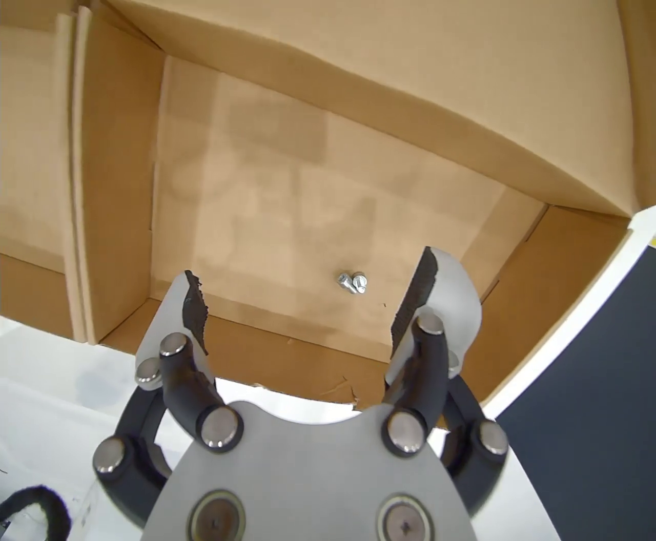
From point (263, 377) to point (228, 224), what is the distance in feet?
0.429

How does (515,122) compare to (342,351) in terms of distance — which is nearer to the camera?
(515,122)

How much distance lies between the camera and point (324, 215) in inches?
7.83

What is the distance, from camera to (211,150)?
182 mm

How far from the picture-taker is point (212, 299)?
23.6 centimetres

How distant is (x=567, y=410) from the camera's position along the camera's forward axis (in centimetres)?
63.3

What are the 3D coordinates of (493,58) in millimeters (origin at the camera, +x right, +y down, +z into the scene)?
(90, -100, 109)

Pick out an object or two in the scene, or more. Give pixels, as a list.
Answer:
- black strap (58, 513)

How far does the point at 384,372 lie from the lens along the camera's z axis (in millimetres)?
249

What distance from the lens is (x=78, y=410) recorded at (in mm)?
337

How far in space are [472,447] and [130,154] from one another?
229 mm

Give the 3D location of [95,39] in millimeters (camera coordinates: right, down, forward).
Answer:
(-105, -109, 109)

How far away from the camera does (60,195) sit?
0.442 ft

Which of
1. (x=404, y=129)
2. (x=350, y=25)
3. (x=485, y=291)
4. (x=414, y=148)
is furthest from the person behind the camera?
(x=485, y=291)

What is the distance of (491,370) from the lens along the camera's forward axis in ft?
0.633

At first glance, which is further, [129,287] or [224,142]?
[129,287]

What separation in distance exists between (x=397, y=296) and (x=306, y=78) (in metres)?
0.183

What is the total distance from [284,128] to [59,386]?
43.7cm
